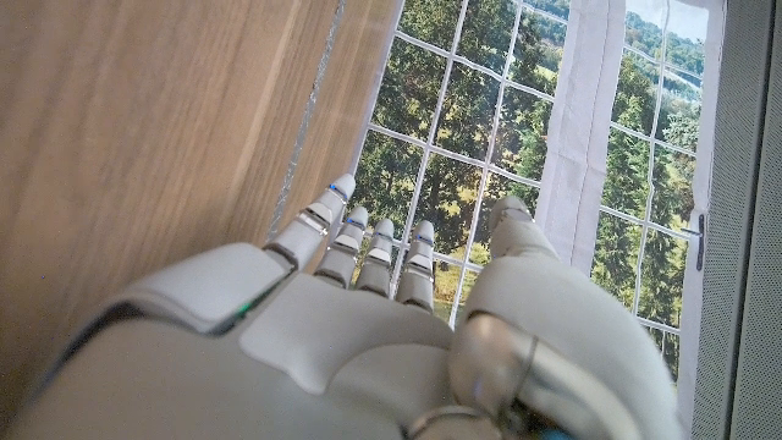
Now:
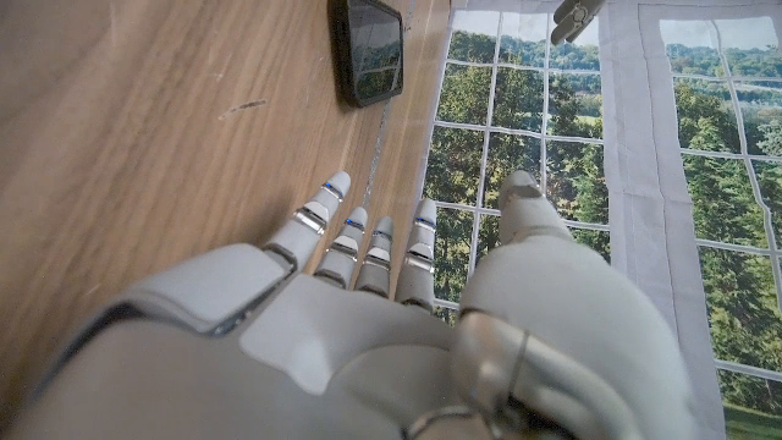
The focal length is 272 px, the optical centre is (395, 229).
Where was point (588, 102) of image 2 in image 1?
[550, 53]
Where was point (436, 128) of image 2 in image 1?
[397, 41]
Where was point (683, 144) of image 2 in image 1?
[613, 118]
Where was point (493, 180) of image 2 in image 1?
[448, 117]
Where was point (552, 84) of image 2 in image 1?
[523, 23]
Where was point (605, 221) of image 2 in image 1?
[538, 178]
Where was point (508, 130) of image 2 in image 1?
[472, 63]
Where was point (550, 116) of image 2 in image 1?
[513, 59]
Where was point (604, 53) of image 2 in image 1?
[575, 2]
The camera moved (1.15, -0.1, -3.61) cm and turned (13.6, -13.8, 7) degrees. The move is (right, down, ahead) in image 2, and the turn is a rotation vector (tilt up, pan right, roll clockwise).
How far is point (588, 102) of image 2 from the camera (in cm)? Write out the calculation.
Match in image 1: (550, 53)
Lens distortion: small, but non-square pixels can throw off triangulation
Estimated depth ~ 64.5 cm
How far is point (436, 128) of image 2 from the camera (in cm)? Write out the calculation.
Match in image 1: (397, 41)
Lens distortion: small, but non-square pixels can throw off triangulation
Estimated depth ~ 66.1 cm
